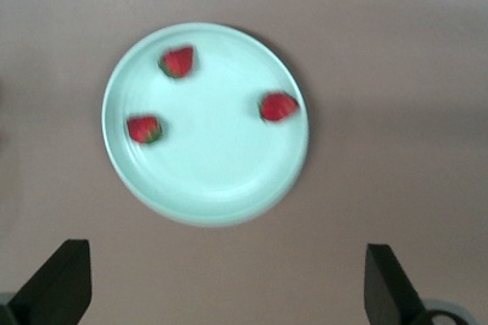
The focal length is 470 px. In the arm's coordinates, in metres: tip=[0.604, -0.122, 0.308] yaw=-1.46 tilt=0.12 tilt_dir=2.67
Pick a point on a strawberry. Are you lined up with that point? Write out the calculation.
Strawberry: pixel (276, 106)
Spot straight below the gripper: (267, 103)
Offset right in the image ≈ 0.009 m
Offset up in the image ≈ -0.002 m
Image right, in the arm's axes = (cos(yaw), sin(yaw)) = (cos(-1.46), sin(-1.46)) = (0.111, -0.994)
Image up, in the arm's axes = (-sin(yaw), cos(yaw)) = (0.994, 0.111)
Move = offset right · image right + offset up · image up = 0.009 · (0.111, -0.994) + (-0.002) · (0.994, 0.111) = (-0.001, -0.009) m
Goal = tip + move = (0.604, -0.122) + (-0.001, -0.009) = (0.603, -0.131) m
Distance to move = √((-0.001)² + (-0.009)²) = 0.009 m
Lined up (within 0.02 m)? 0.009 < 0.02, so yes
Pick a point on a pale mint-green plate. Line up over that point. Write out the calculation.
Pale mint-green plate: pixel (221, 166)
Spot straight below the gripper: (267, 103)
Offset right in the image ≈ -0.050 m
Offset up in the image ≈ -0.070 m
Image right, in the arm's axes = (cos(yaw), sin(yaw)) = (cos(-1.46), sin(-1.46)) = (0.111, -0.994)
Image up, in the arm's axes = (-sin(yaw), cos(yaw)) = (0.994, 0.111)
Move = offset right · image right + offset up · image up = -0.050 · (0.111, -0.994) + (-0.070) · (0.994, 0.111) = (-0.075, 0.042) m
Goal = tip + move = (0.604, -0.122) + (-0.075, 0.042) = (0.529, -0.080) m
Distance to move = √((-0.075)² + 0.042²) = 0.086 m
Lined up before the move (within 0.02 m)? 0.086 ≥ 0.02, so no
